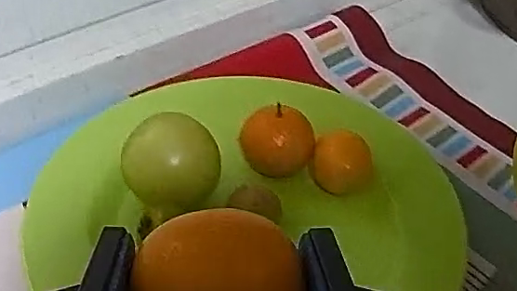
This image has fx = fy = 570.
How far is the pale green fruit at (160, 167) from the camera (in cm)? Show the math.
True size: about 4.9 cm
Opposite edges: (124, 181), (218, 146)
Apparent size = sqrt((218 - 124)^2 + (181 - 146)^2) = 100 px
Depth = focal length * true size / apparent size = 570 * 4.9 / 100 = 27.9 cm
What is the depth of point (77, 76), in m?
0.339
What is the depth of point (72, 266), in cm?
25.5
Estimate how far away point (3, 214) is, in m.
0.297
